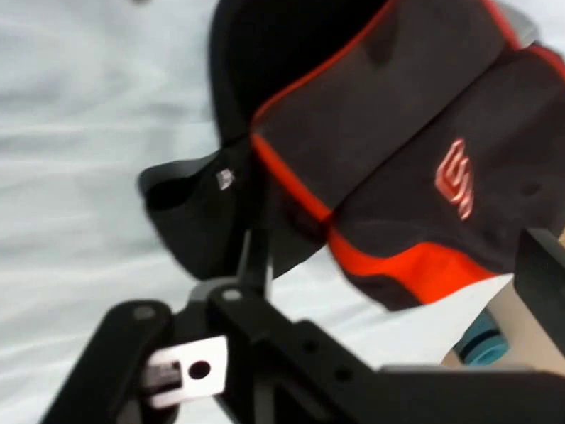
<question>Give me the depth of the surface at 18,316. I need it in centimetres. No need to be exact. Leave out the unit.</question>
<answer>35</answer>
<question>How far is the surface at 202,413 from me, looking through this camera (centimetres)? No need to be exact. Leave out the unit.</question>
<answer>58</answer>
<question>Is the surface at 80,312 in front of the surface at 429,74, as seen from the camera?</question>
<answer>No.</answer>
